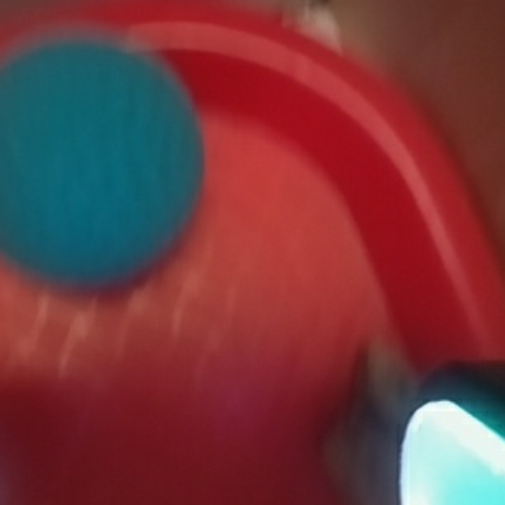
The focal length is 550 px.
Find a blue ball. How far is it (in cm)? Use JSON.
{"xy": [79, 138], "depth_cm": 8.3}
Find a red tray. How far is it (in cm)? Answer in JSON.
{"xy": [157, 415], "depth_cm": 10.6}
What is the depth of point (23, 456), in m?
0.103
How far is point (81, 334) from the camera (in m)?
0.108
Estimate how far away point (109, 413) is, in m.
0.106
